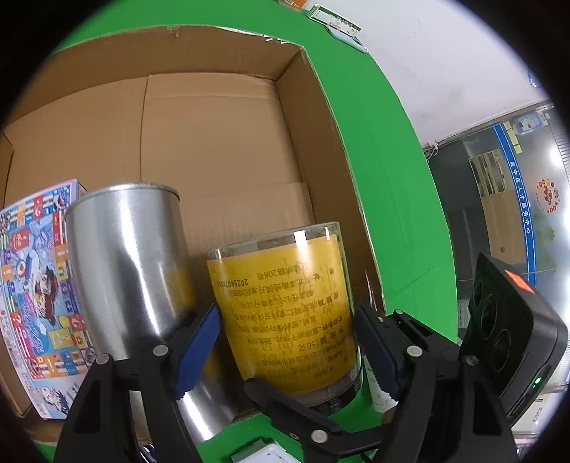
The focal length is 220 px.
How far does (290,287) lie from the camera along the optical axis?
0.296 ft

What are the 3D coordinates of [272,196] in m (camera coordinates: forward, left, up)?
(0.223, 0.013, 0.051)

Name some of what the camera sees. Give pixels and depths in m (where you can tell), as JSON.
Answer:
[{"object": "colourful printed carton", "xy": [32, 278]}, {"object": "white bottle", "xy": [379, 391]}, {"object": "clear jar", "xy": [285, 303]}, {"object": "silver can", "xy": [124, 267], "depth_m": 0.087}, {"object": "open cardboard box", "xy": [320, 124], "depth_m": 0.207}]

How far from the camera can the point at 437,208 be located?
45.7 centimetres

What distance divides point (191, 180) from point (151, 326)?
0.453ft

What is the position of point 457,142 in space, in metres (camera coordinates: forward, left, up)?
(1.529, -1.741, 1.046)

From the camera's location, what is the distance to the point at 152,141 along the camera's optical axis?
0.546ft

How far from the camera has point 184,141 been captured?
18.3 cm

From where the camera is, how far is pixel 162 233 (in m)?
0.10

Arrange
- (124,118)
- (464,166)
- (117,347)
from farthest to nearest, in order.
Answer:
1. (464,166)
2. (124,118)
3. (117,347)

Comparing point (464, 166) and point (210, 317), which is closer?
point (210, 317)

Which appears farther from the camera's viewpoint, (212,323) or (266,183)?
(266,183)

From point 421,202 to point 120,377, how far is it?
0.52 meters

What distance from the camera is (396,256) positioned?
32.8 cm

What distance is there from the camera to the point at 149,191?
0.10 metres

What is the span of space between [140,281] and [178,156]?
13.9 cm

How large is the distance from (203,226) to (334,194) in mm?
129

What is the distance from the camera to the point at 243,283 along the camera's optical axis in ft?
0.30
